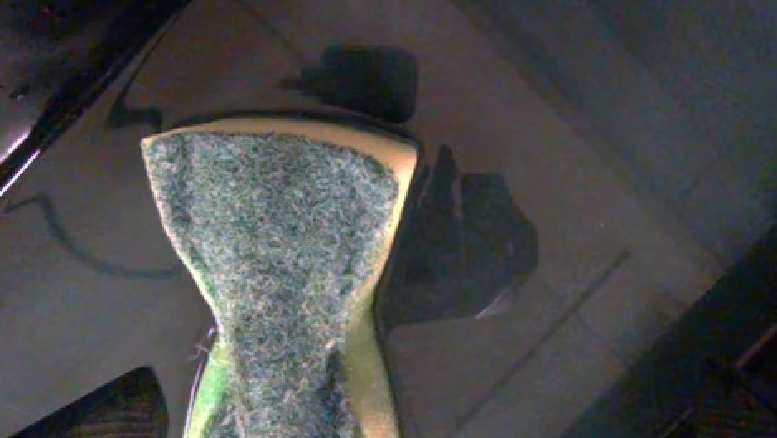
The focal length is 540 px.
Query: Relative to where the hand is now, is the green sponge left or right?
Result: Pretty sure it's left.
Query: Please estimate how far the green sponge lies ahead of the gripper tips along its pointing axis.
Result: Still 27 millimetres.
Query: Looking at the wrist feed, should the fingers be moved up or down to point at the green sponge?
Result: Go up to aim at the green sponge.
